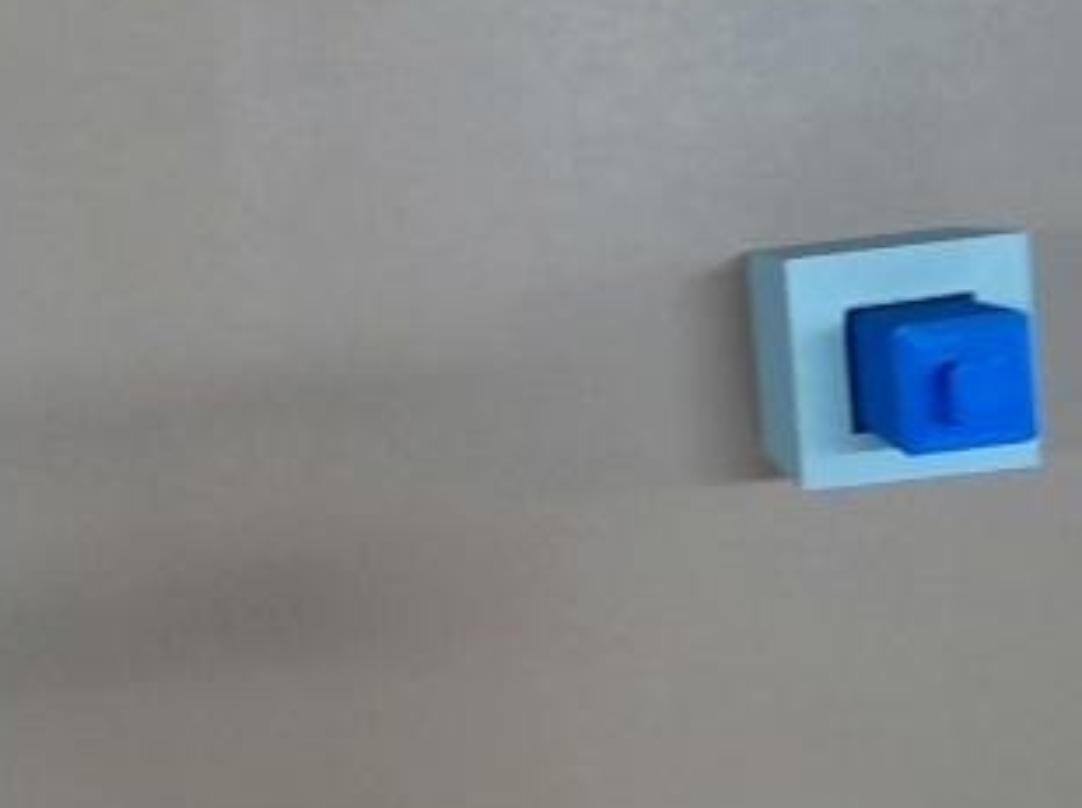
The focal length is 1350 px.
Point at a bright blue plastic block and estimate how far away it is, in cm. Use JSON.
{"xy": [943, 365], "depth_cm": 46.1}
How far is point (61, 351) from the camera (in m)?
0.607
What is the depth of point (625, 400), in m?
0.599
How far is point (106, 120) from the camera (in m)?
0.591
